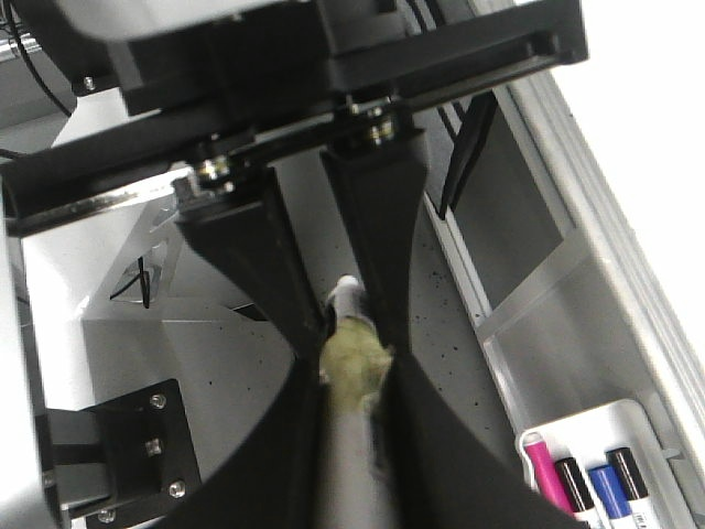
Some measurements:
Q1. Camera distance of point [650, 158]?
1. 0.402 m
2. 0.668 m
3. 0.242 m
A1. 3

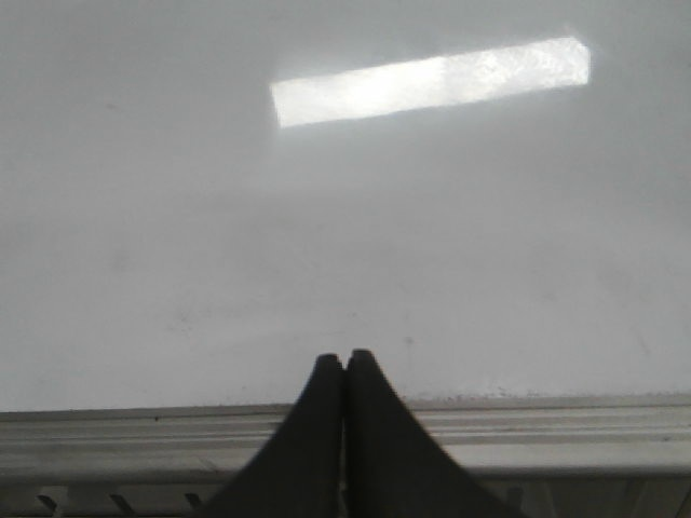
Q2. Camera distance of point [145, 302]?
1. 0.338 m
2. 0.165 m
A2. 2

